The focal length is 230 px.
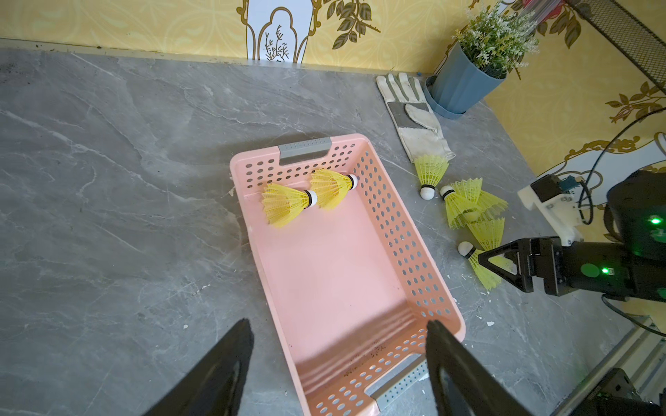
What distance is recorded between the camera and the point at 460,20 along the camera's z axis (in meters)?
0.59

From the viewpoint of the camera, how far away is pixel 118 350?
0.24 meters

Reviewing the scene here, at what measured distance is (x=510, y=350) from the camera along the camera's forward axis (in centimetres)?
38.7

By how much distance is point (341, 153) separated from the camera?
375 millimetres

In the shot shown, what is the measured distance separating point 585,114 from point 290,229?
76.7 cm

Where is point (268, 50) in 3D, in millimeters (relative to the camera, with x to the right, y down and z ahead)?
(-141, -302, 495)

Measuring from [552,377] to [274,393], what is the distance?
1.502 ft

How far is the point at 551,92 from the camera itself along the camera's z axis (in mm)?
630

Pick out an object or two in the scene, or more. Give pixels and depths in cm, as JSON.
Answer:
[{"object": "box", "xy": [340, 267], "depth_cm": 35.3}]

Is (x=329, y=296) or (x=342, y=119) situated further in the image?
(x=342, y=119)

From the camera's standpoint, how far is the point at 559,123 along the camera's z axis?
62.5 cm

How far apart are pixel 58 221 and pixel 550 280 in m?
0.58

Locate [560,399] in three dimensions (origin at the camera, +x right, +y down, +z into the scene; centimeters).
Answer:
(36.9, 30.3, 37.8)

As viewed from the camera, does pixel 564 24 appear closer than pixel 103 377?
No

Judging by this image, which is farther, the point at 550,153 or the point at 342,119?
the point at 550,153

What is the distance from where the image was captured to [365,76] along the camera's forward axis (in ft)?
1.90

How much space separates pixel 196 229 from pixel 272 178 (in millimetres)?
121

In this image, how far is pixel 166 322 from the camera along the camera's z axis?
0.26m
